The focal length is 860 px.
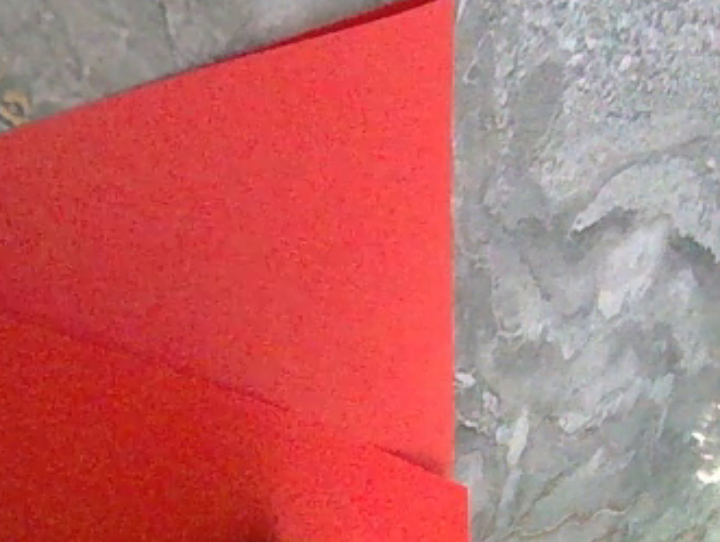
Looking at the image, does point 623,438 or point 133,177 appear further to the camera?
point 623,438

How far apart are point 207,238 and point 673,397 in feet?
0.479

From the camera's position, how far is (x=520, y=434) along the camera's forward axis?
135mm

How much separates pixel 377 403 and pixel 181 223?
0.124 ft

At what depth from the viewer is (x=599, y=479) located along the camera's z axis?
168 millimetres

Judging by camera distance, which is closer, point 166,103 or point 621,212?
point 166,103

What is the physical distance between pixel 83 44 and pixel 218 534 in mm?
46

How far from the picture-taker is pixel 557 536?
160 millimetres

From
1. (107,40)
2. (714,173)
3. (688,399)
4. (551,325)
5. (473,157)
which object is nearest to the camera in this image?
(107,40)

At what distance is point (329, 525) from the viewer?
9.3cm

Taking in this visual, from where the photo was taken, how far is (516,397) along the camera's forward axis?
130mm

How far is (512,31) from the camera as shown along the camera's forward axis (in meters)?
0.101

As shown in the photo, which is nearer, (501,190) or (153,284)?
(153,284)

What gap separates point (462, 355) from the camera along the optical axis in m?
0.113

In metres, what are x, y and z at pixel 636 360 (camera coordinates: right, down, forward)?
(0.051, 0.017, 0.165)

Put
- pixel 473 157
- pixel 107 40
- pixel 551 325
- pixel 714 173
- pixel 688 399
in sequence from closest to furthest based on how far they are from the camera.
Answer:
1. pixel 107 40
2. pixel 473 157
3. pixel 551 325
4. pixel 714 173
5. pixel 688 399

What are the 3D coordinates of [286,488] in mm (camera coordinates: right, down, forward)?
(-8, 22, 85)

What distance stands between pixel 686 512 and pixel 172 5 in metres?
0.205

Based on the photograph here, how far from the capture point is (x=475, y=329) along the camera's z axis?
114mm

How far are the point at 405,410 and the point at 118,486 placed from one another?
0.138ft

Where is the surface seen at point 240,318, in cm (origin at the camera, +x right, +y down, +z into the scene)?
(-1.1, 0.4, 7.5)

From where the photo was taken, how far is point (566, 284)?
5.19 inches

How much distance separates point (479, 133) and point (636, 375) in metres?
0.084
